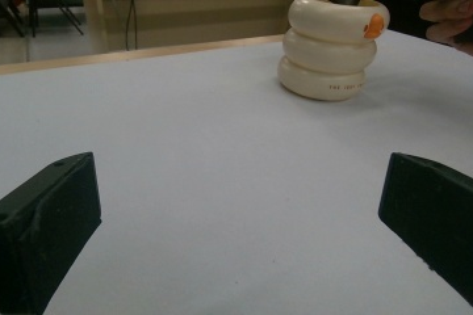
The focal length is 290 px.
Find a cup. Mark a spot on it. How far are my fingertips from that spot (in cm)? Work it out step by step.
Where the fingertips would meet: pixel (234, 162), depth ~ 11.2 cm
Cup: pixel (327, 55), depth ~ 29.7 cm
Forward = object depth - fingertip depth = 29.7 - 11.2 = 18.5 cm
Right of the fingertips ~ 11.4 cm
Down from the fingertips ~ -10.9 cm
Distance = sqrt(forward**2 + right**2 + down**2) = sqrt(18.5**2 + 11.4**2 + (-10.9)**2) = 24.3 cm
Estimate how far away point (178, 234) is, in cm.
17.7
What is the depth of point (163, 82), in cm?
35.4
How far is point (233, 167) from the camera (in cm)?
23.1
